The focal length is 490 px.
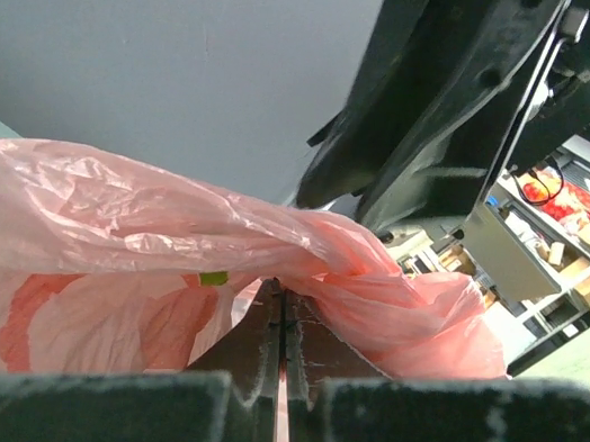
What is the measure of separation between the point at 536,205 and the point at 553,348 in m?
1.05

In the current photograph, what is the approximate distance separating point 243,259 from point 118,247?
0.04 metres

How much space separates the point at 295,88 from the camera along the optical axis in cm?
69.0

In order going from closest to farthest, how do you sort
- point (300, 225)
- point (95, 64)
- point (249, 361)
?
point (249, 361)
point (300, 225)
point (95, 64)

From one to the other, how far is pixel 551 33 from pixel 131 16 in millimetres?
537

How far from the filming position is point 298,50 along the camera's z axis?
66.1 cm

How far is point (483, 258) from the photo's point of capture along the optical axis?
39.48 inches

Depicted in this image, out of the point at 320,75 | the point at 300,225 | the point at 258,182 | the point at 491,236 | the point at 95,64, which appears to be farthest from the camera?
the point at 491,236

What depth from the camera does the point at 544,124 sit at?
2.929 feet

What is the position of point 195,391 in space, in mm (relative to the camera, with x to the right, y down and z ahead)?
(-7, 12, 34)

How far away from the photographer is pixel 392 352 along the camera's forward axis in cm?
12.8

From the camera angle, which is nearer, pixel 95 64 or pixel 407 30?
pixel 407 30

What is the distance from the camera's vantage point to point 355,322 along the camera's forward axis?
0.13m

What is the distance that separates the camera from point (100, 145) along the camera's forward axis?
2.217 ft

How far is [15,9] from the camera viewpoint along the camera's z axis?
571mm

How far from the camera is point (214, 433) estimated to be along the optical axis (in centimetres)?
3.3

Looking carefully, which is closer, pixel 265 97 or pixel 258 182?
pixel 265 97

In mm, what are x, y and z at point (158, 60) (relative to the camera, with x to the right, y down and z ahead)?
(-179, -210, 633)

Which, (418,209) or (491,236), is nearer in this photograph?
(418,209)

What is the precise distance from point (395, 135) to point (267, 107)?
1.642 ft

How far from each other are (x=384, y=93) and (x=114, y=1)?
0.51 meters

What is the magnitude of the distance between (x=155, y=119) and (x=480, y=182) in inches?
21.60

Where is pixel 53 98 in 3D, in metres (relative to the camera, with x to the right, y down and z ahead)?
(-0.316, -0.161, 0.631)
